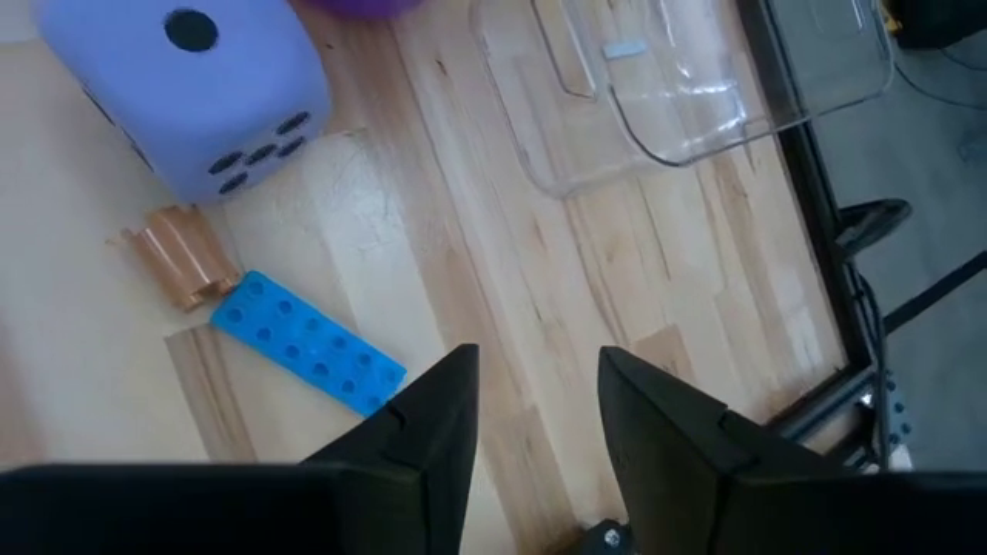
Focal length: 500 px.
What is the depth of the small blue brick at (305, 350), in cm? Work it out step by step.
Actual span ~ 3.1 cm
Endpoints: (293, 371), (326, 318)
Apparent span = sqrt((326 - 293)**2 + (371 - 318)**2) = 62 px
Depth = focal length * actual span / apparent span = 500 * 3.1 / 62 = 25.0 cm
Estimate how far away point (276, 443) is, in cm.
25.4
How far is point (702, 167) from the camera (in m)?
0.41
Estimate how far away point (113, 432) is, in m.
0.23
